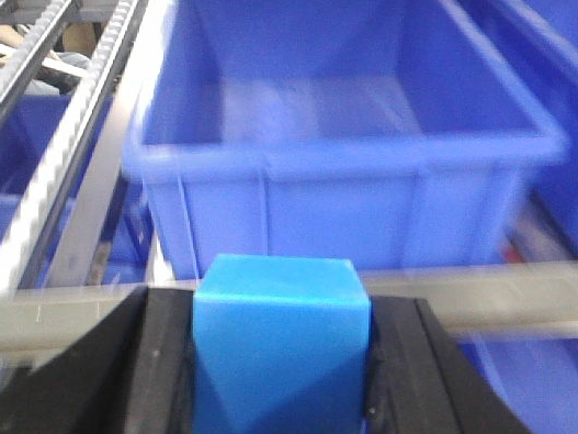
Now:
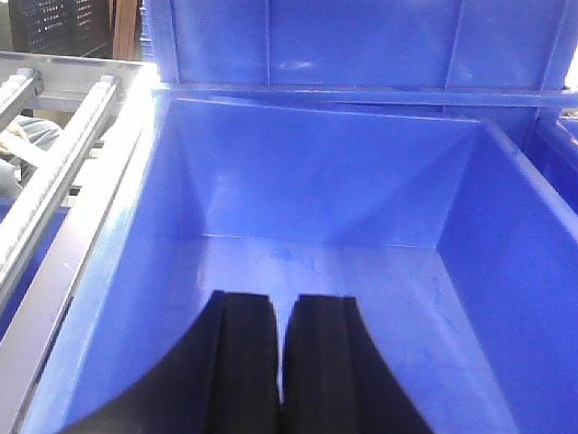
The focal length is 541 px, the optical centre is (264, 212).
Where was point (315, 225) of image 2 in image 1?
[301, 65]
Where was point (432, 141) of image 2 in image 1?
out of view
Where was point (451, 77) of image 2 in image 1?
out of view
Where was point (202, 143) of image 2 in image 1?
[210, 7]
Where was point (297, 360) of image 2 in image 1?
on the gripper
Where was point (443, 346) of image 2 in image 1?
[393, 127]
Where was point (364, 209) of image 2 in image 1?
[336, 47]
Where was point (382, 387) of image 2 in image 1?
on the gripper
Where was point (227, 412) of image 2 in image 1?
on the gripper
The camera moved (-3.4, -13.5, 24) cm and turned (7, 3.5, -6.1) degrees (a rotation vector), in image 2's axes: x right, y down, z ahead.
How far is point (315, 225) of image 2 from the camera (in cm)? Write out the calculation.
Same point in image 1: (301, 65)
Lens distortion: small
Without the rotation = (301, 65) rotated by (-7, -3.5, 6.1) degrees = (279, 137)
Disparity in y = 137 - 225 = -88 px
Pixels from centre = 137 - 212 = -75 px
Depth = (focal length * move down - pixels from centre * move ahead) / disparity = (541 * (-13.5) - (-75) * 24) / (-88) = (-7303.5 - (-1800)) / (-88) = -5503.5 / (-88) = 62.5 cm
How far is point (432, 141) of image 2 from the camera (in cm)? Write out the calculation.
Same point in image 1: out of view, so can't triangulate
Depth by eye ~ 57.4 cm
